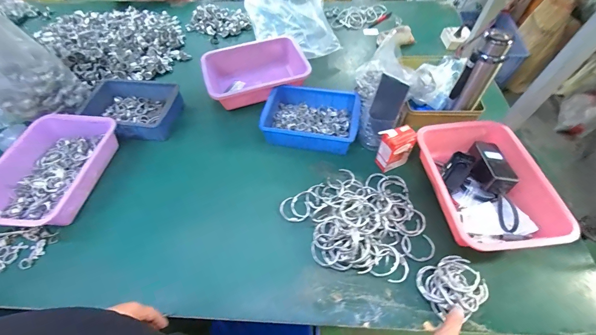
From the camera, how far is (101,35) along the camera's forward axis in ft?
3.06

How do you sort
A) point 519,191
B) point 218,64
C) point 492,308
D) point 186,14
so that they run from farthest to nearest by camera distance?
point 186,14 > point 218,64 > point 519,191 > point 492,308

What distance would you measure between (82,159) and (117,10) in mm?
718

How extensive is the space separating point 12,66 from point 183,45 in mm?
472

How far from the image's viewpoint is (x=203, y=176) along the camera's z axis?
0.74m

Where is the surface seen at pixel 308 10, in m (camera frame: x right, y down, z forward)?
(0.040, -0.579, 0.995)

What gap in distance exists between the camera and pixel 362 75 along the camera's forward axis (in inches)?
28.95

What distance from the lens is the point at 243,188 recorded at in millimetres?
732

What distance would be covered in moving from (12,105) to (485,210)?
1150 millimetres

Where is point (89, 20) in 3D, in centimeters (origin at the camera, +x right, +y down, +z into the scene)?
(-77.8, -54.8, 100.5)

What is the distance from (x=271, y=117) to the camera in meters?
0.73

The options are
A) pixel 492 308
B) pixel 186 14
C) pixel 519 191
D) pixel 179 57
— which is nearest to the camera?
pixel 492 308

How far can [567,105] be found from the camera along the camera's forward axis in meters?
1.59

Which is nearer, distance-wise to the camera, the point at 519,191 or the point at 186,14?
the point at 519,191

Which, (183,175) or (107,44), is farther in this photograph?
(107,44)

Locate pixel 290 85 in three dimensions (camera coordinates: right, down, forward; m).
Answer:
(-0.022, -0.235, 0.769)

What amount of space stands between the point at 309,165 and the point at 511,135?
485 millimetres

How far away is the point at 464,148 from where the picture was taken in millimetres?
678

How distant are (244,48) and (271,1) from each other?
0.34 m

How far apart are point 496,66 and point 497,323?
53.9cm

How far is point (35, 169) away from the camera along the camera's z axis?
0.67 meters

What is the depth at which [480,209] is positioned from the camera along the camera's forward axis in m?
0.58
